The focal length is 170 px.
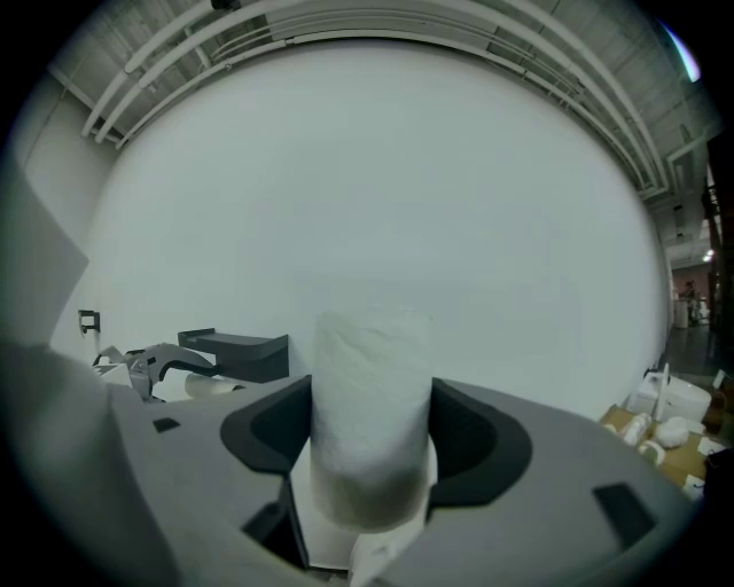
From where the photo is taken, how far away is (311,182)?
28.8 centimetres

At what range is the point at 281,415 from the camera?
6.7 cm

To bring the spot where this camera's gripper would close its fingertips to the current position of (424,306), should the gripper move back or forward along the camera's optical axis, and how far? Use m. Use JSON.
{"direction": "forward", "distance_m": 0.169}

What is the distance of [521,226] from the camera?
0.288 metres

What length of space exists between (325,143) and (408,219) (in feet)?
0.817

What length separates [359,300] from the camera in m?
0.275

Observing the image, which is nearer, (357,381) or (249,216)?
(357,381)

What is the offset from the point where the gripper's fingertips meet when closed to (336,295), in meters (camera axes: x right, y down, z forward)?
(-0.045, -0.048, 0.169)

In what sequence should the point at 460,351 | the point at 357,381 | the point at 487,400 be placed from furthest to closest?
the point at 460,351 → the point at 357,381 → the point at 487,400

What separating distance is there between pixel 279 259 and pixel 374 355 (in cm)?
26.3

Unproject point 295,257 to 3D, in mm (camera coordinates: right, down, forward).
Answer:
(-125, -60, 279)

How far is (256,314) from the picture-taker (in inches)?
10.75

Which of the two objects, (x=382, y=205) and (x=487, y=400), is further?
(x=382, y=205)

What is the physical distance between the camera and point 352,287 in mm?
276

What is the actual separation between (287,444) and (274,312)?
0.241 metres

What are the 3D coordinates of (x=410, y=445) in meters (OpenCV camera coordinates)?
(0.024, 0.090, 0.081)

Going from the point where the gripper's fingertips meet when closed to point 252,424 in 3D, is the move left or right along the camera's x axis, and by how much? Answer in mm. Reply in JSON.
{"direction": "left", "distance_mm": 36}

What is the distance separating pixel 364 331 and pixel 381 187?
0.293 meters

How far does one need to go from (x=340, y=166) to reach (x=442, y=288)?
29.7 centimetres

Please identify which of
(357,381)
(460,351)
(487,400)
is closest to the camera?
(487,400)

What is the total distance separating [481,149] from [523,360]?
477 mm

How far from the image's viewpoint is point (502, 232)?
28.9cm

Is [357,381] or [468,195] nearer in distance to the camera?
[357,381]

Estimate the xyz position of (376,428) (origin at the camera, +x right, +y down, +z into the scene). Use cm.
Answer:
(0.4, 7.4, 8.0)

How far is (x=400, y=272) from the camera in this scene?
0.279 m

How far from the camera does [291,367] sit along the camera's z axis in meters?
0.270

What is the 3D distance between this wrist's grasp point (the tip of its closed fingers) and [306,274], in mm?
212
